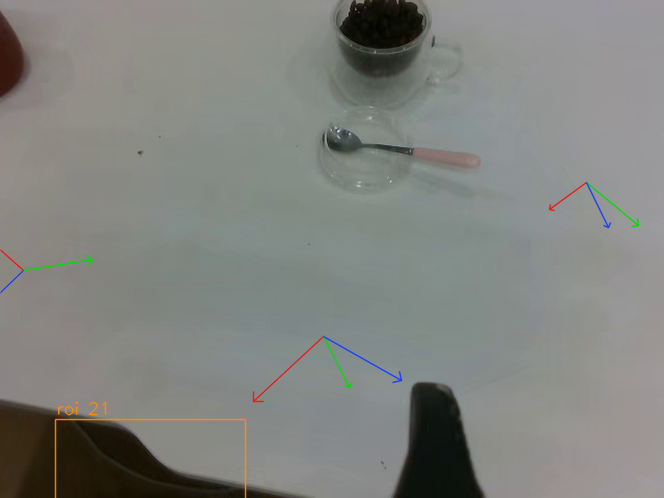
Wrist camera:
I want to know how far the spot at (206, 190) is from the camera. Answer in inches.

23.0in

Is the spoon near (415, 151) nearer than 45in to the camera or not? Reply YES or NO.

YES

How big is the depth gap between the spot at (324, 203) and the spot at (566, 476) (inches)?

4.9in

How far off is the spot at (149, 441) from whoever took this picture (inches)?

18.6in

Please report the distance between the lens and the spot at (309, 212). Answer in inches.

22.4in

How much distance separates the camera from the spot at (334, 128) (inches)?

24.0in

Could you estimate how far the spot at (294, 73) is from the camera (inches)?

25.8in

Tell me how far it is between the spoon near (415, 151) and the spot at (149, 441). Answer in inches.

13.4in

